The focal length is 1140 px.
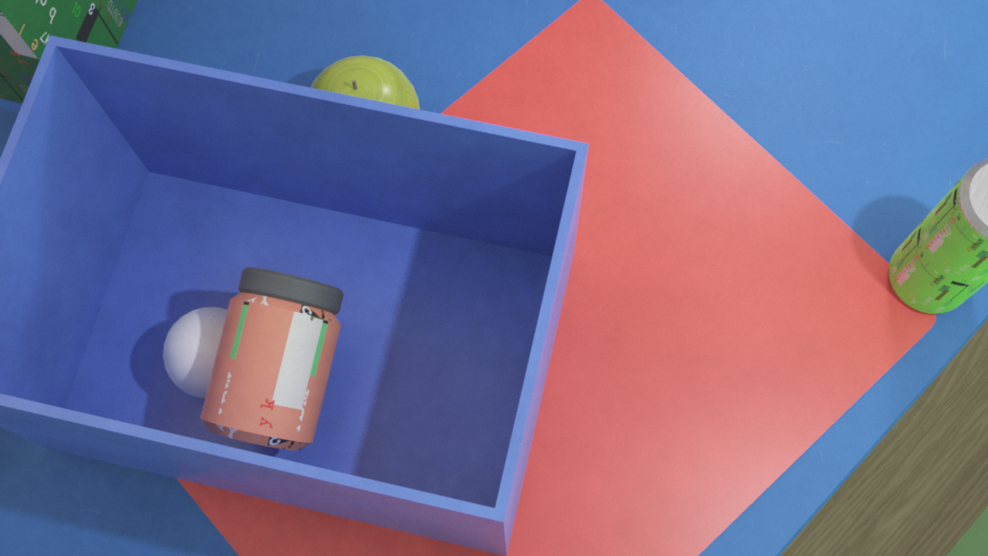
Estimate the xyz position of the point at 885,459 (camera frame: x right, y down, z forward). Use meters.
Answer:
(0.502, 0.232, 1.466)

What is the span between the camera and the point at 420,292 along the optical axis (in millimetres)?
749

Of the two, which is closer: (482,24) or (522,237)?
(522,237)

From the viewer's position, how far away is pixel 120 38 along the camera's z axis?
0.817m

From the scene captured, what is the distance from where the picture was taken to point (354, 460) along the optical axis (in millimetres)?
714

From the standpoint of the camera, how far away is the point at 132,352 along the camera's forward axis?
2.426 ft

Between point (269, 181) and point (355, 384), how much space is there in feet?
0.472

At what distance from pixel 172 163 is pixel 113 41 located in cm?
12.0

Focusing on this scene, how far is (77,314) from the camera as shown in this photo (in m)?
0.718

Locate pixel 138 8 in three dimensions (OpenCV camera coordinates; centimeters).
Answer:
(-25.7, -19.5, 82.7)

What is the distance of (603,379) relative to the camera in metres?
0.731

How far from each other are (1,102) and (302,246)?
24.6 cm

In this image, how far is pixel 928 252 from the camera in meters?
0.678

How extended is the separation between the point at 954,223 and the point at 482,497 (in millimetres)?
319

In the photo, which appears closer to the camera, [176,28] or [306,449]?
[306,449]

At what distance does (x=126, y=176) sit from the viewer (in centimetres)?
74.6

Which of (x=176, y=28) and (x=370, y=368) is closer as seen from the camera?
(x=370, y=368)
